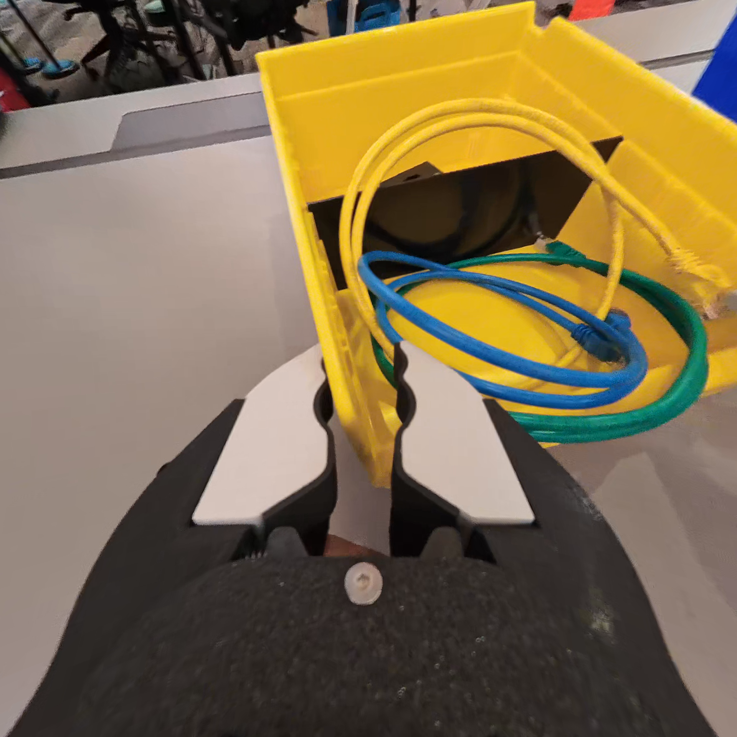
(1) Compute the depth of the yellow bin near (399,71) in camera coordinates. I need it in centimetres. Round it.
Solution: 24
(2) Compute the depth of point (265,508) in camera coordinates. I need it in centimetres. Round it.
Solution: 6
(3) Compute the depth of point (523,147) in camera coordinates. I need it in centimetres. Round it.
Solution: 26
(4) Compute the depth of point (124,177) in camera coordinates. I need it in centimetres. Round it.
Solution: 34
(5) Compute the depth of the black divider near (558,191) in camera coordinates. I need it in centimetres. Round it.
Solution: 21
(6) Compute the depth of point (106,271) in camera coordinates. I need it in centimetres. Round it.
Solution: 27
